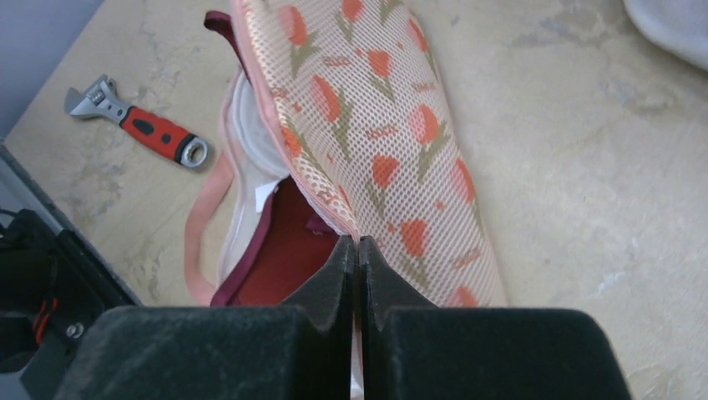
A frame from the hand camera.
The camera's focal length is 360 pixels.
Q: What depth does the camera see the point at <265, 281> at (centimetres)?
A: The depth is 24.7 centimetres.
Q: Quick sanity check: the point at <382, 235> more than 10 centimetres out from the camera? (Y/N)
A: Y.
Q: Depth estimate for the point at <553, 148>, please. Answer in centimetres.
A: Estimated at 25.7 centimetres.
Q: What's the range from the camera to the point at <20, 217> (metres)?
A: It's 0.413 metres away.
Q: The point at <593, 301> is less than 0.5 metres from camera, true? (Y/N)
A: Y.
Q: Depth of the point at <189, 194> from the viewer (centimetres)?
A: Somewhere near 35.5 centimetres.
